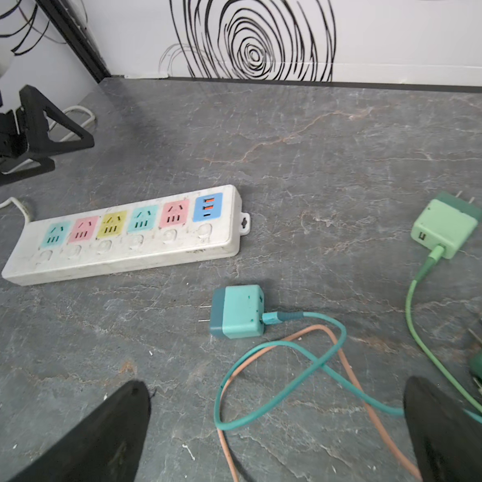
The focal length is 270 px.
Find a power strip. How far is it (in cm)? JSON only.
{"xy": [187, 227], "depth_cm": 30.4}
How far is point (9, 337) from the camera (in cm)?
32.5
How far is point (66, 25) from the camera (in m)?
0.593
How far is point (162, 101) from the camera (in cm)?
51.9
